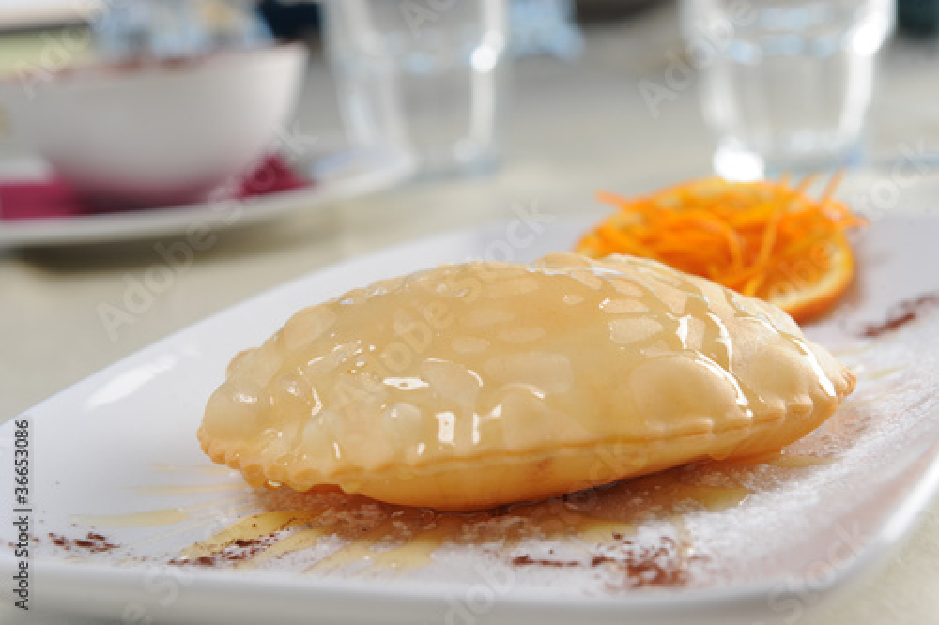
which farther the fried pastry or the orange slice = The orange slice
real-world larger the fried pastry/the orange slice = The fried pastry
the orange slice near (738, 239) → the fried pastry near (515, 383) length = 162 mm
